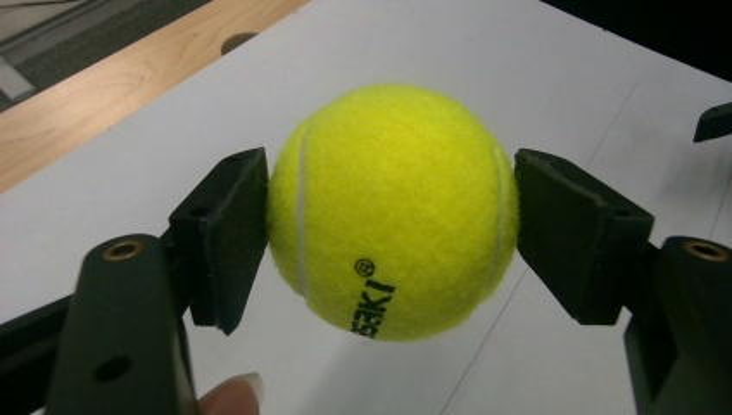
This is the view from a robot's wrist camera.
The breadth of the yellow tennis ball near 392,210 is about 6.6 cm.
